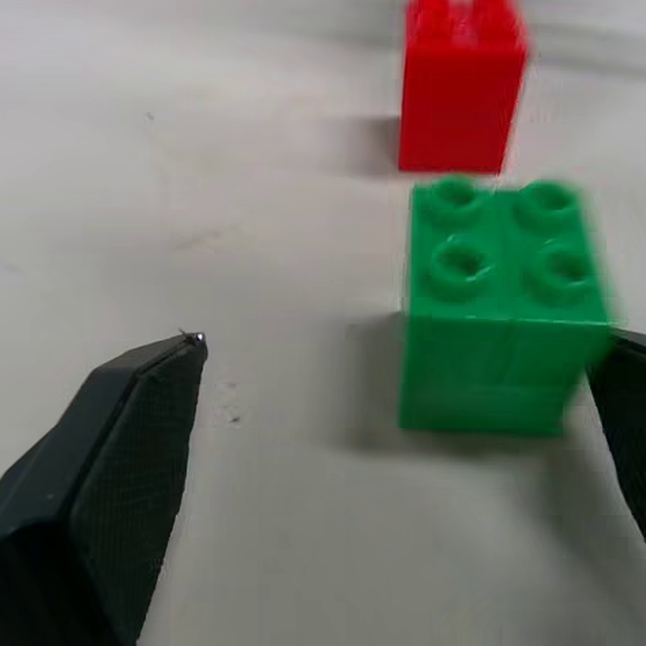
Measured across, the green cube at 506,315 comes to 3.1 cm.
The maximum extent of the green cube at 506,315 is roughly 4.5 cm.
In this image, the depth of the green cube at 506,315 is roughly 8.2 cm.
